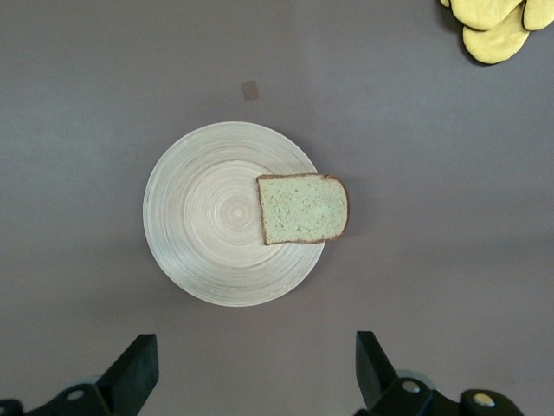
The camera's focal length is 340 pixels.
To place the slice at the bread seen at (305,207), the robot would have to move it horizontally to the left in the image.
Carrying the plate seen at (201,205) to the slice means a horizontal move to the right in the frame.
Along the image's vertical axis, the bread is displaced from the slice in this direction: down.
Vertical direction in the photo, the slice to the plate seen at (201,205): down.
